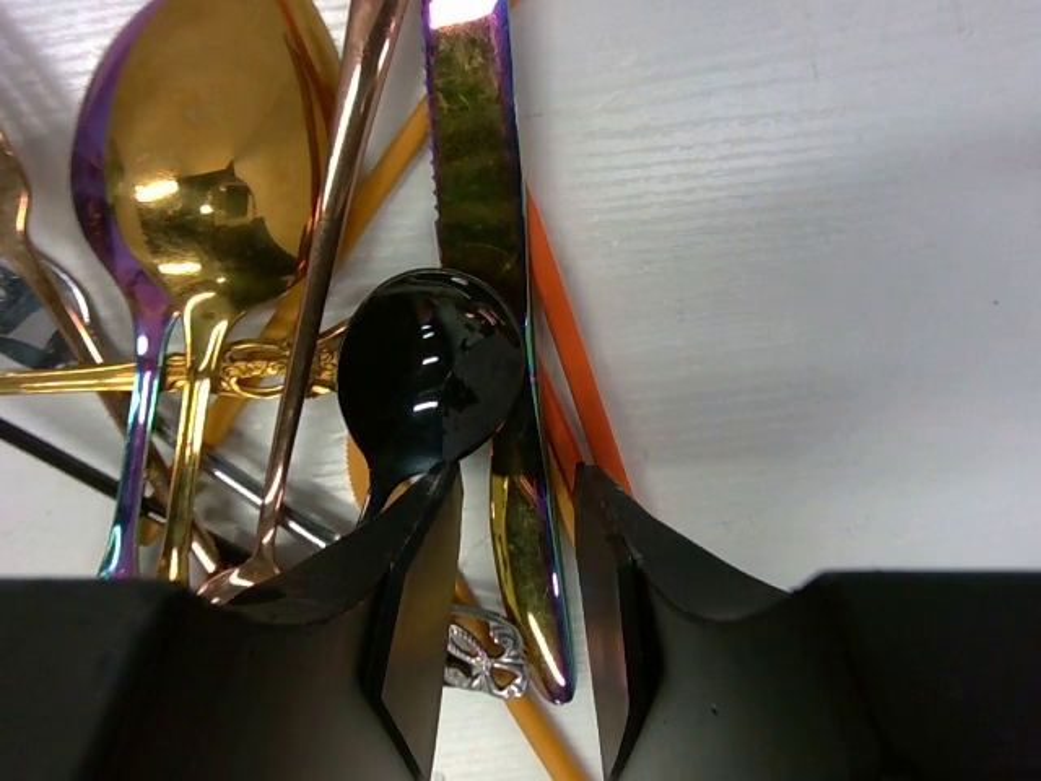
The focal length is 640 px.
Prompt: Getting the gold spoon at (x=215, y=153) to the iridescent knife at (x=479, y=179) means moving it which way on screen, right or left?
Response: right

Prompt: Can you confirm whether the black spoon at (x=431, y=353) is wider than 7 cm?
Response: no

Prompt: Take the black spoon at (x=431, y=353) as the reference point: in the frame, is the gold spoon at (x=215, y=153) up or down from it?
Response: up

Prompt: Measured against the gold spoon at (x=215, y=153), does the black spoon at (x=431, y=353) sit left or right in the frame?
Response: right

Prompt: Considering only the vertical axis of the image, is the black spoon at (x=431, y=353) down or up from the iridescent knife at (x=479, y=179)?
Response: down

